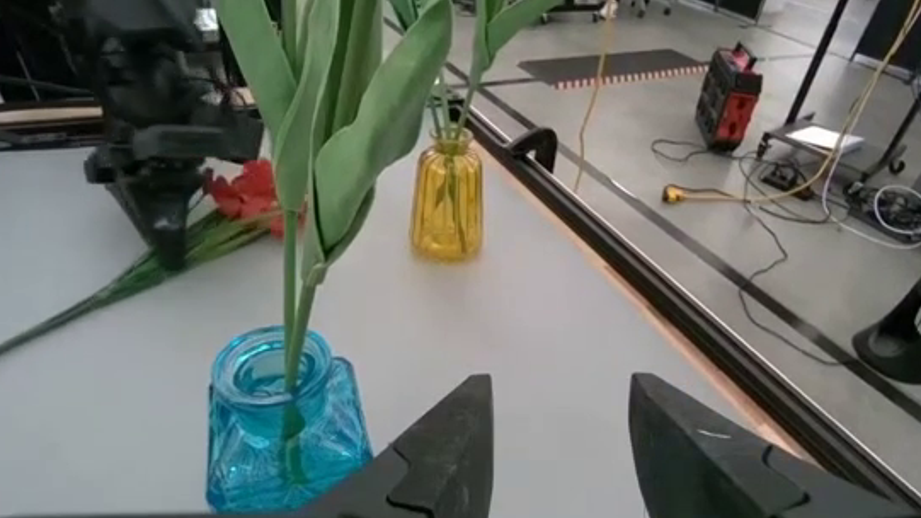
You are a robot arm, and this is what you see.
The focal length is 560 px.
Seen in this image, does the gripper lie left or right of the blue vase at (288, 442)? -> right
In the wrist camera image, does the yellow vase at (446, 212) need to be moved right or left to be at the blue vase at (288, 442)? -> left
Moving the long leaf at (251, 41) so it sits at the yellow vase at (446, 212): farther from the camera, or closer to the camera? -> farther
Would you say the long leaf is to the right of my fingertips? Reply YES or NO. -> NO
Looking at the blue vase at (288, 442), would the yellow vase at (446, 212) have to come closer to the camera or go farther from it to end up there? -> closer
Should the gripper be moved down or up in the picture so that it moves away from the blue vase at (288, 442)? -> up
